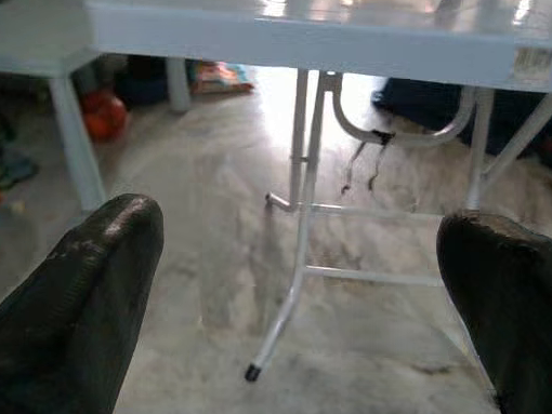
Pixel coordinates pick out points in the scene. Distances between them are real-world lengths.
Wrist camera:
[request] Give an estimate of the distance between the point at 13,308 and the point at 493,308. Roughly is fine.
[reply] They're about 8 cm apart.
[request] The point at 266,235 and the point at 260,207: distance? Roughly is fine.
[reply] I'd say 12 cm.
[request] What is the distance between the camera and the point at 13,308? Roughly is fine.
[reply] Maybe 6 cm.
